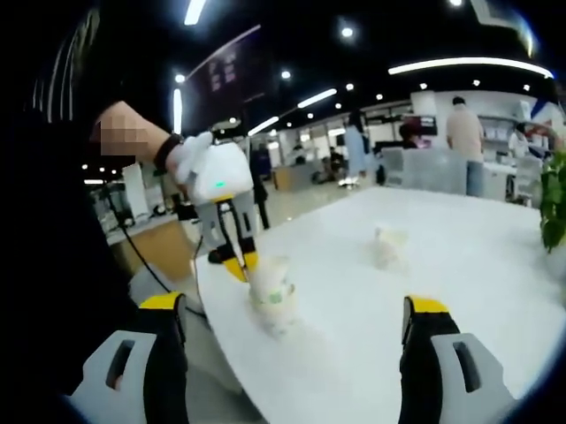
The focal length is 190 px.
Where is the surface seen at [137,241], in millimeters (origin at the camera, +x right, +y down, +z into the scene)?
(-1568, 267, 1410)

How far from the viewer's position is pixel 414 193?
931 millimetres

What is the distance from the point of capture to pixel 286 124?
5208 mm

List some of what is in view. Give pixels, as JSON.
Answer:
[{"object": "table", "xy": [460, 266]}]

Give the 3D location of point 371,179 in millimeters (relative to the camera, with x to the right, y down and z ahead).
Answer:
(1070, -479, 2345)

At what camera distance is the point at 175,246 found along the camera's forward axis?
5.491 feet

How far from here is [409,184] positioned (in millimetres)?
1036

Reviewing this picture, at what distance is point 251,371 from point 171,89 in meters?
3.83

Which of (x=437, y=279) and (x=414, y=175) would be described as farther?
(x=414, y=175)

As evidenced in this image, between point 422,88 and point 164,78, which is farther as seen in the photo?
point 422,88

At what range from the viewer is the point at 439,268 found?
0.33 metres

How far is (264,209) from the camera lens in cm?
91.7

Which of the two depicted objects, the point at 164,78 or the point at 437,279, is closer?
the point at 437,279

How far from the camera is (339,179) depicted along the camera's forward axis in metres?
5.06

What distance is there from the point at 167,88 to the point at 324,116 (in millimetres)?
4239

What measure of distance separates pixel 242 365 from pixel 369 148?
2.66 m

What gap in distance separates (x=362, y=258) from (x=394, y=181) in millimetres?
2136

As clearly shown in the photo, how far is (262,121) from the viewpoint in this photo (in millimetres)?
5159
